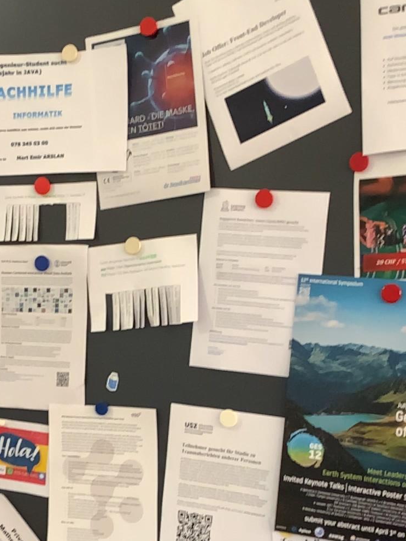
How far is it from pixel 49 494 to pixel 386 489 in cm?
59

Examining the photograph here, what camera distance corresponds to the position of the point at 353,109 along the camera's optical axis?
138 centimetres

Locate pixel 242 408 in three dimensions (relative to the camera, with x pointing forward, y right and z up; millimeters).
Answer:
(1417, 65, -226)

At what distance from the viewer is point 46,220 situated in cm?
156

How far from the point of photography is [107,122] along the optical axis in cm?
153

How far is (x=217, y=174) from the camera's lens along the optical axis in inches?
56.9

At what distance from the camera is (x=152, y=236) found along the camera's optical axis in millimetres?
1486

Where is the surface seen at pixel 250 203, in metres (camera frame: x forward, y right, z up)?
(1.42, 0.08, 0.11)

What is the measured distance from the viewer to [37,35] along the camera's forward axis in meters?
1.59

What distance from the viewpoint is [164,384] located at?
1463mm

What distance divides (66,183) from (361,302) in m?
0.56

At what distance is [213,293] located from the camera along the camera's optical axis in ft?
4.71

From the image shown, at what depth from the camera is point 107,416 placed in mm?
1501

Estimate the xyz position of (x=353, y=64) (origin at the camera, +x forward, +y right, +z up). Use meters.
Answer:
(1.39, 0.23, 0.32)
